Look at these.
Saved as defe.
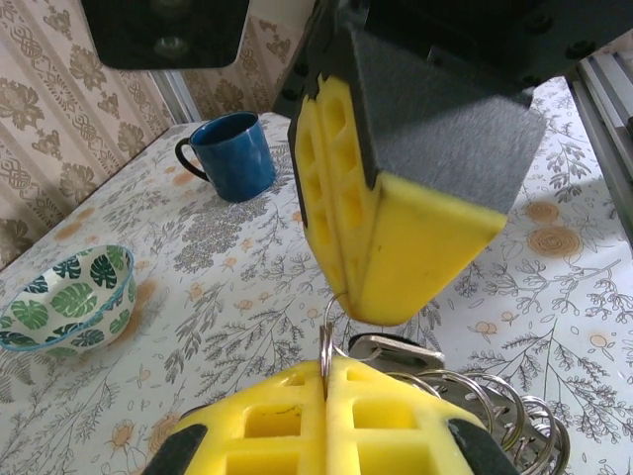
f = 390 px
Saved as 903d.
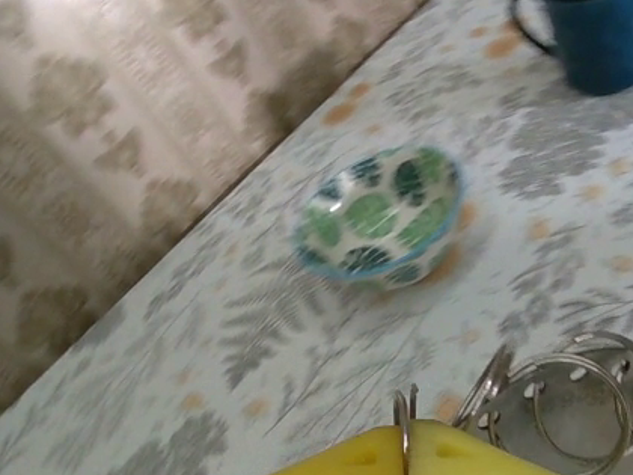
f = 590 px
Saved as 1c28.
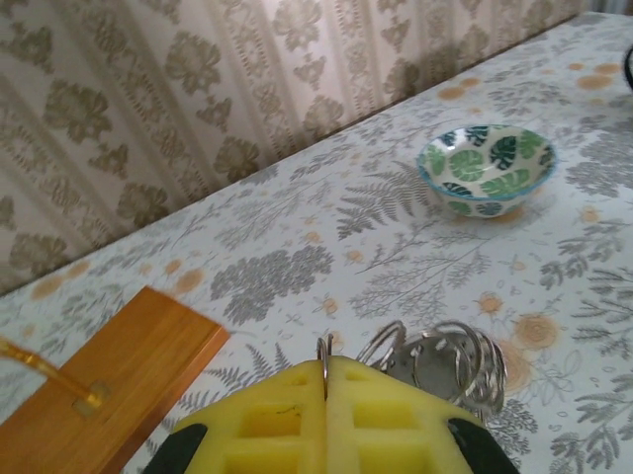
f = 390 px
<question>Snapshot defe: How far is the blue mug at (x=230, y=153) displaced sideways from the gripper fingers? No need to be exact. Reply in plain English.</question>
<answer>The lateral offset of the blue mug at (x=230, y=153) from the gripper fingertips is 107 mm to the left.</answer>
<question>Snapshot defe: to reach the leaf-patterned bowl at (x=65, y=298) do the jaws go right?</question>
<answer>No.</answer>
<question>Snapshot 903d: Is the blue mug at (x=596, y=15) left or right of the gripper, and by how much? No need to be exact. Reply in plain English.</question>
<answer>I need to move sideways to line up with the blue mug at (x=596, y=15), and the move is 139 mm to the right.</answer>
